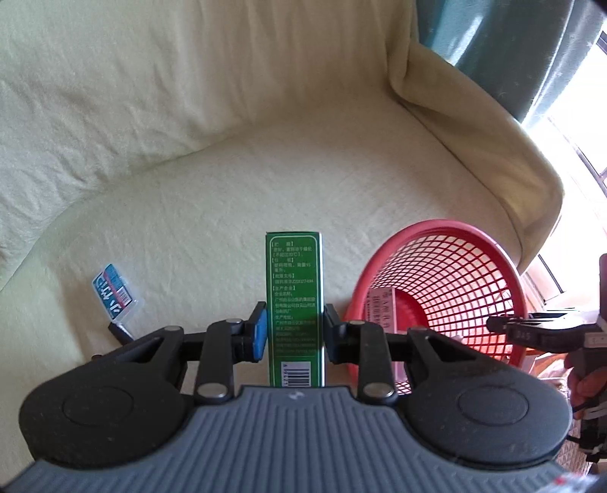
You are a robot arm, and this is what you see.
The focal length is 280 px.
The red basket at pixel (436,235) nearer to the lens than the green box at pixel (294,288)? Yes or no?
No
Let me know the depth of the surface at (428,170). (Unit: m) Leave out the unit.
0.546
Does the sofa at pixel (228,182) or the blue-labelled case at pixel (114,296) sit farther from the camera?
sofa
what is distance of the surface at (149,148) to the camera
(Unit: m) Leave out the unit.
0.402
